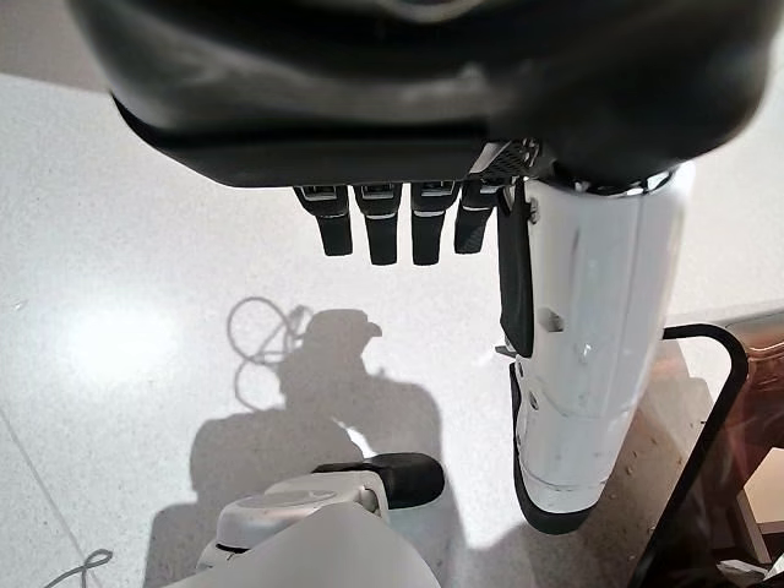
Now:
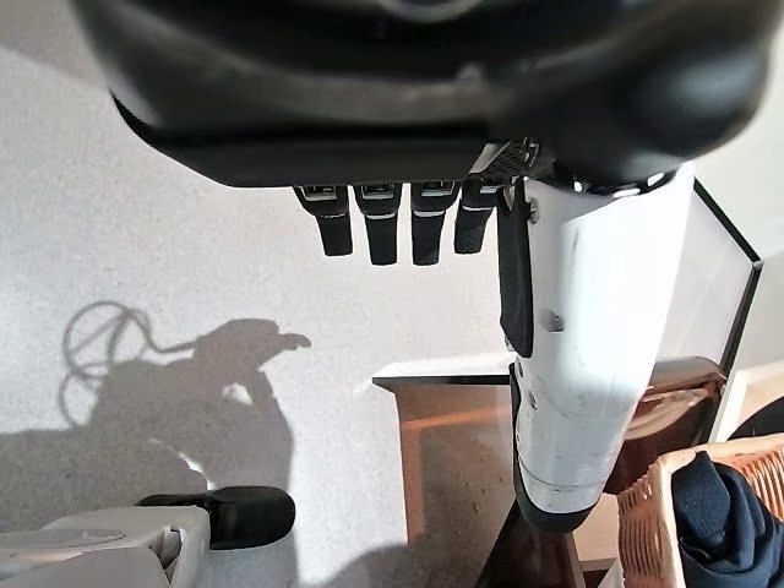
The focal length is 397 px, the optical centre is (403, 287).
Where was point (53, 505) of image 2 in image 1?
[248, 474]
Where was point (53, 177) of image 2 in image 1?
[199, 205]
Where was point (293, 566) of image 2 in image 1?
[449, 526]
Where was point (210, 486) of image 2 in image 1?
[365, 455]
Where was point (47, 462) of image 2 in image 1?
[238, 440]
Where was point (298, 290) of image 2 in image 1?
[412, 271]
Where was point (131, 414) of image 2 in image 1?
[293, 397]
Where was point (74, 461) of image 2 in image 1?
[257, 438]
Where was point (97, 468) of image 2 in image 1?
[275, 443]
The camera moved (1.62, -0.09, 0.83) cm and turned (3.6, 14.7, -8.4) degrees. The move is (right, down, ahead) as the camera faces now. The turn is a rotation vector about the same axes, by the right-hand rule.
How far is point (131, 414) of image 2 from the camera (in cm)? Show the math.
Same point in image 1: (293, 397)
Lens distortion: small
Without the rotation = (293, 397) rotated by (-3.6, -14.7, 8.4) degrees = (149, 412)
Parallax in x = 149 - 131 = 18 px
Pixels from centre = 149 - 403 = -254 px
Depth = (focal length * move right - pixels from centre * move ahead) / parallax = (397 * 1.62 - (-254) * 0.83) / 18 = (643.14 - (-210.82)) / 18 = 853.96 / 18 = 47.4 cm
